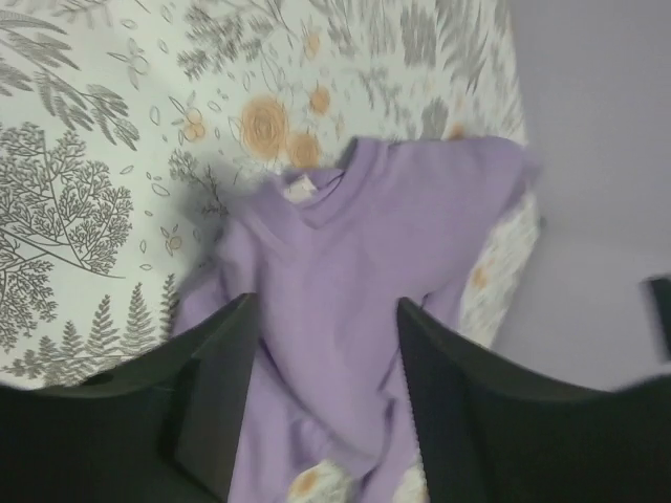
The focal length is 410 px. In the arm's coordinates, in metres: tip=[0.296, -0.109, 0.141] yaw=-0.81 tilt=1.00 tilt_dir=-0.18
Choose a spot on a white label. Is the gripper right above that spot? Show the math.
White label: pixel (301, 189)
Where the gripper would land: (145, 237)
Error right in the image: about 0.093 m
Error up in the image: about 0.015 m
Image right, in the arm's axes = (cos(yaw), sin(yaw)) = (cos(-0.81), sin(-0.81)) = (0.689, -0.724)
Image up, in the arm's axes = (-sin(yaw), cos(yaw)) = (0.724, 0.689)
Move = error right * image right + error up * image up = 0.093 * (0.689, -0.724) + 0.015 * (0.724, 0.689) = (0.075, -0.057) m
New position = tip + move = (0.296, -0.109) + (0.075, -0.057) = (0.371, -0.166) m
Length of the move = sqrt(0.075^2 + (-0.057)^2) = 0.094 m
Lined up (within 0.02 m)? 0.094 >= 0.02, so no
